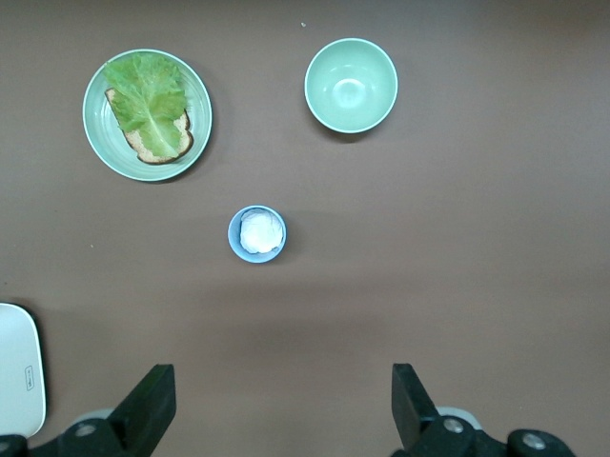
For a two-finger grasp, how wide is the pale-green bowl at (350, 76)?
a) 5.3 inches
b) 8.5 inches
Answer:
a) 5.3 inches
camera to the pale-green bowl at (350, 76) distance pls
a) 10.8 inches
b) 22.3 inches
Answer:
b) 22.3 inches
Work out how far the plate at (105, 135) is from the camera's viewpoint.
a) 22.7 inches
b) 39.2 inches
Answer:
a) 22.7 inches
